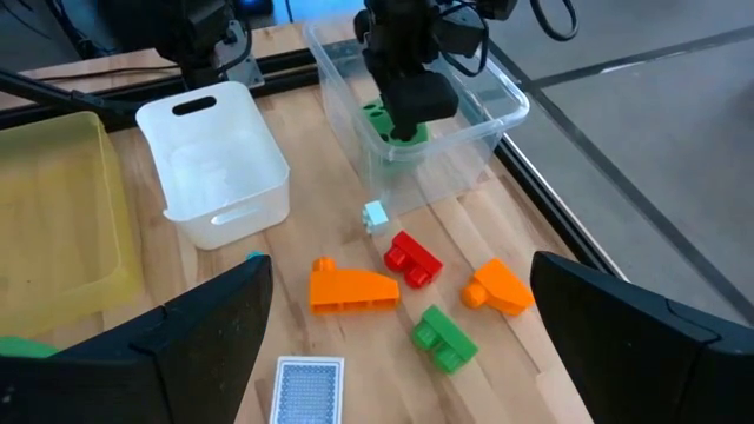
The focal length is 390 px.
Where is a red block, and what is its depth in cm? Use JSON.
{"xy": [409, 259], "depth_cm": 44.0}
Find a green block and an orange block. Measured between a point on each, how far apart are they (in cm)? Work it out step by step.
Green block: pixel (443, 336), depth ≈ 38.8 cm
Orange block: pixel (351, 286), depth ≈ 41.0 cm
Offset in the image plane ≈ 10.5 cm
Depth offset = 41.0 - 38.8 = 2.2 cm
Straight-line distance = √(offset in the image plane² + depth offset²) = √(10.5² + 2.2²) = 10.7 cm
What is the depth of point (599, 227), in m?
1.576
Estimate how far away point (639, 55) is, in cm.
226.8
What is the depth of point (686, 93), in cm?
208.7
